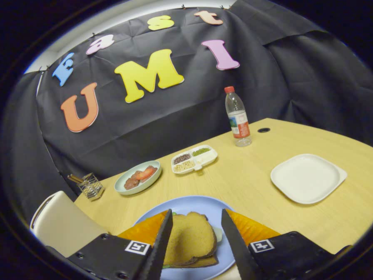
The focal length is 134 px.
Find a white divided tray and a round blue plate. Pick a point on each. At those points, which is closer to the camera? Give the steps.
White divided tray: at (213, 157), depth ≈ 44.4 cm
Round blue plate: at (196, 205), depth ≈ 24.7 cm
Depths: 24.7 < 44.4
Closer to the camera: round blue plate
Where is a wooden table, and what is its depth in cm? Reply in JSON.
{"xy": [246, 179], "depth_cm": 29.7}
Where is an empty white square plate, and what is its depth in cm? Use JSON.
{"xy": [308, 178], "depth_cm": 19.7}
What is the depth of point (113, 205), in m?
0.334
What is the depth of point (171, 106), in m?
0.691
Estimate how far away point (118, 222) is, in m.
0.247
